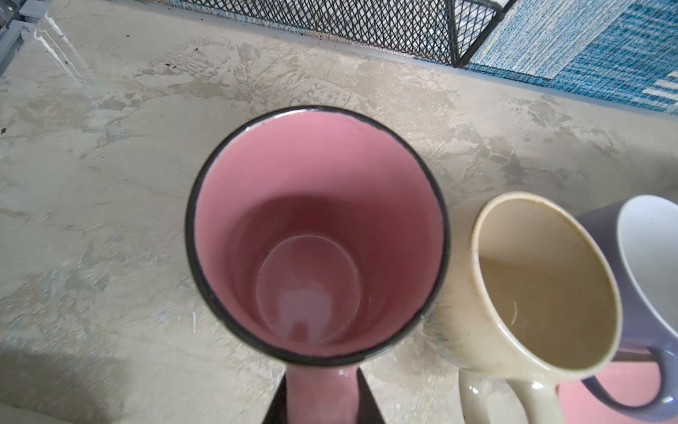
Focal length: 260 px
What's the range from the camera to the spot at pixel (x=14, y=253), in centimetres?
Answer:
15.9 cm or so.
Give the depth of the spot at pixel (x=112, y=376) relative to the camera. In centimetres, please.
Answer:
The depth is 15.2 cm.
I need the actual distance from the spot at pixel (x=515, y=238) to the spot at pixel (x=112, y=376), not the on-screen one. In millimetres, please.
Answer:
I get 260 mm.
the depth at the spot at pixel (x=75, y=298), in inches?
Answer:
It's about 6.3 in away.
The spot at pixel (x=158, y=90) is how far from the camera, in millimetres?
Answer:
It's roughly 221 mm from the lens.
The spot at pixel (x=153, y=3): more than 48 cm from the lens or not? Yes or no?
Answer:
No
